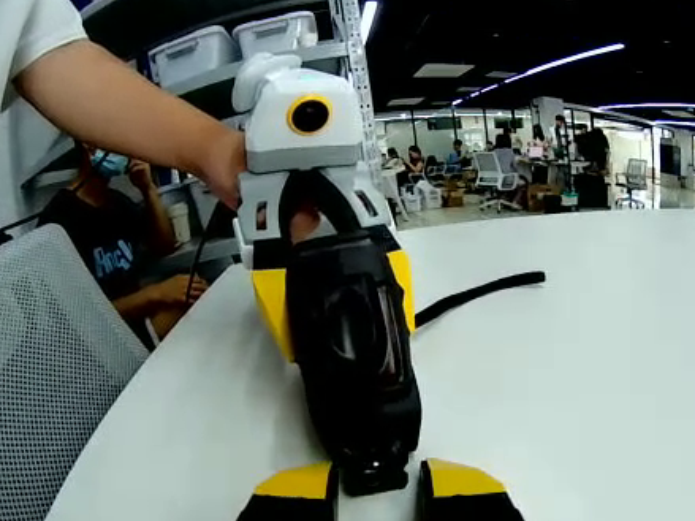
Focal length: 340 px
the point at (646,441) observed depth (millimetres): 84
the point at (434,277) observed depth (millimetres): 314
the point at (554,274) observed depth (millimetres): 272
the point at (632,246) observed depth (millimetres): 317
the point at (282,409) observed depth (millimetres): 167
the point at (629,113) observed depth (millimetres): 4113
